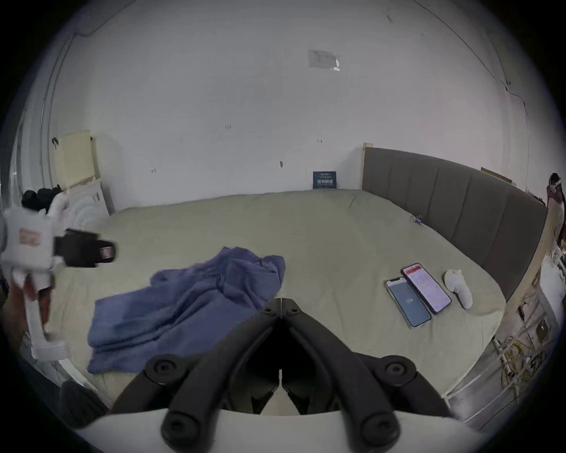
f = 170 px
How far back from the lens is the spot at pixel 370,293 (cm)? 33.2 cm
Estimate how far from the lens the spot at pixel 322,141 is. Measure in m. 1.032 m
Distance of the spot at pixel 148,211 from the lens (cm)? 91.5 cm
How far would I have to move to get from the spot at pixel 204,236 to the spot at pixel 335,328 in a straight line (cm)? 53.2 cm
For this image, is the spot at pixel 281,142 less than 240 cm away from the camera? yes
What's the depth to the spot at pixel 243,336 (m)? 0.067 m
